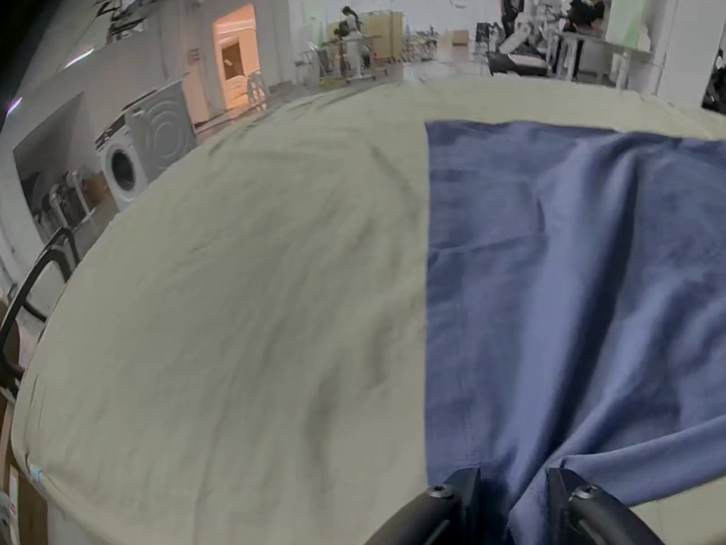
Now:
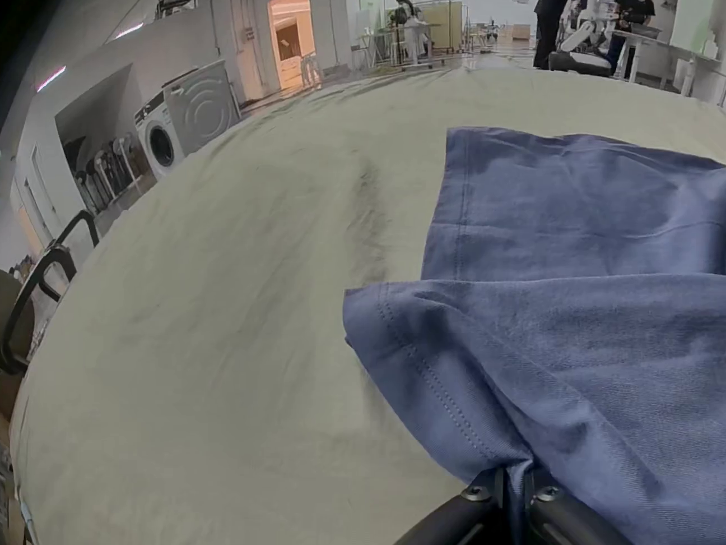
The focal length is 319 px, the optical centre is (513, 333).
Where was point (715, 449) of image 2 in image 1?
[597, 235]
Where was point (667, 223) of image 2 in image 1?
[571, 161]
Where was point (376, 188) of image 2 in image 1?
[387, 155]
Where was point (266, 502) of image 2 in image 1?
[358, 279]
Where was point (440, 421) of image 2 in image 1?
[456, 231]
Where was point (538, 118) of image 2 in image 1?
[485, 112]
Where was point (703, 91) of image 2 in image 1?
[638, 82]
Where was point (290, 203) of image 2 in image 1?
[323, 168]
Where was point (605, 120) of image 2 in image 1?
[535, 110]
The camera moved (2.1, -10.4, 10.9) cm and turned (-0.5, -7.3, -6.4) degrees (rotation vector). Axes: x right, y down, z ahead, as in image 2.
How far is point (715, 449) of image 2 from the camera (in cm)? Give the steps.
In image 1: (597, 235)
Lens distortion: too large to triangulate
Depth by eye ≈ 9.4 cm
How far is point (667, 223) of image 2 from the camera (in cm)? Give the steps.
In image 1: (571, 161)
Lens distortion: too large to triangulate
Depth by eye ≈ 17.8 cm
